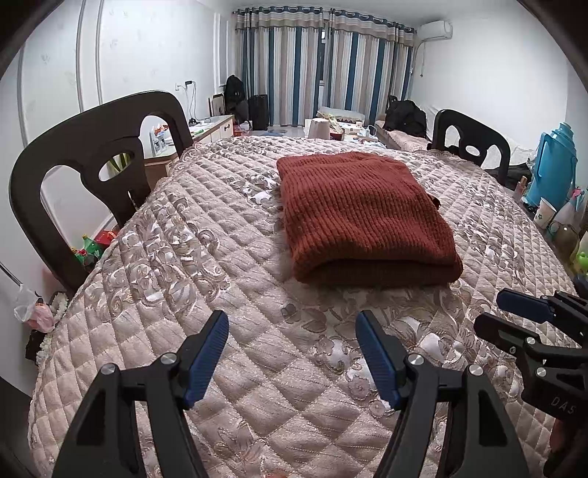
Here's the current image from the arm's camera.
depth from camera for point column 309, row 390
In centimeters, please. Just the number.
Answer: 12.7
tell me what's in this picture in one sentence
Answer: a folded rust-red knit garment lies on a table with a shiny quilted cover, with black gripper jaws in front, dark chairs around it and striped curtains at the back of the room.
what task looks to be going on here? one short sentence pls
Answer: it looks like a robot is folding a knit garment on a table.
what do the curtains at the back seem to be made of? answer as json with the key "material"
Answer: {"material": "fabric"}
